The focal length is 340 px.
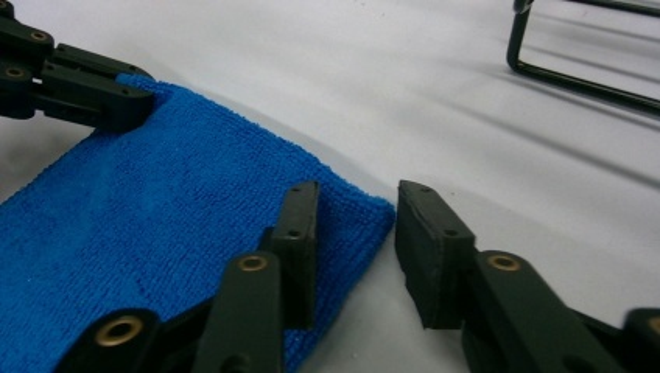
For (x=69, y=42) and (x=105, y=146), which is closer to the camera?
(x=105, y=146)

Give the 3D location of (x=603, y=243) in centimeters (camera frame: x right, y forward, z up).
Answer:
(7.9, 9.7, -1.7)

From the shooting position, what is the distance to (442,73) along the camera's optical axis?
5.47 inches

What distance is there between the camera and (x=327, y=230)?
3.87 inches

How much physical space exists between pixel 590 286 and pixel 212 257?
11.0cm

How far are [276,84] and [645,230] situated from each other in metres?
0.146

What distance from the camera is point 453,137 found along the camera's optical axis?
125 mm

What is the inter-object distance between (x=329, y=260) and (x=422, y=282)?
0.027 meters

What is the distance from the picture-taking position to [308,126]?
5.71 inches

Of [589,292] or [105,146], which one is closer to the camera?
[589,292]

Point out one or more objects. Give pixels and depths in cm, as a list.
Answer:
- cloth (154, 202): 12.8 cm

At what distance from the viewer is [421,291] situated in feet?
0.256

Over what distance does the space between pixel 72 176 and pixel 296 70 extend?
11.3 cm

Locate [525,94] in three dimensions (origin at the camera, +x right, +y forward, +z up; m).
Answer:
(0.073, 0.125, 0.034)

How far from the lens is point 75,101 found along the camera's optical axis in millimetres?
143

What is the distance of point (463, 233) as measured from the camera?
6.9 cm

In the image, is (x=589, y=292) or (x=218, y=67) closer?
(x=589, y=292)

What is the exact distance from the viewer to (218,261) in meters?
0.105
